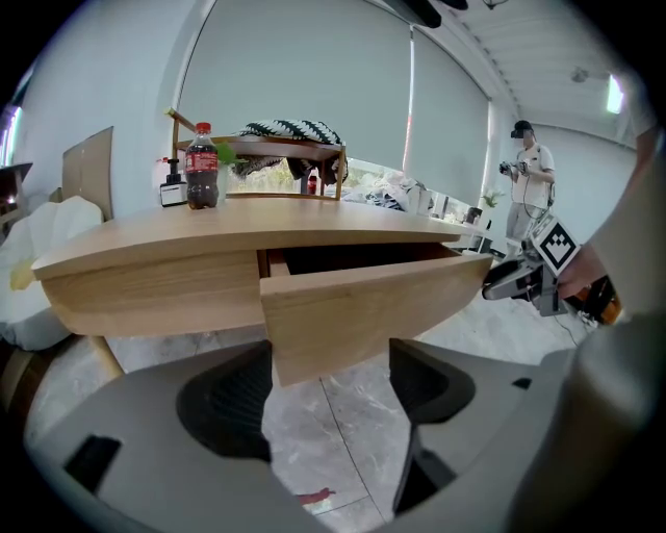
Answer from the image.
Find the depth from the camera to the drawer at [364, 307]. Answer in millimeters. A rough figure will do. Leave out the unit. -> 100
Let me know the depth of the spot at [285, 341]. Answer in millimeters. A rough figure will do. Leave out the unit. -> 88
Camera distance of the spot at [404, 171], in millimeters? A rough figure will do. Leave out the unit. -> 1199
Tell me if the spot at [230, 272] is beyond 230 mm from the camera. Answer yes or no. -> No.
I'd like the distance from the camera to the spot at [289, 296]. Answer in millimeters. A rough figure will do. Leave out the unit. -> 75
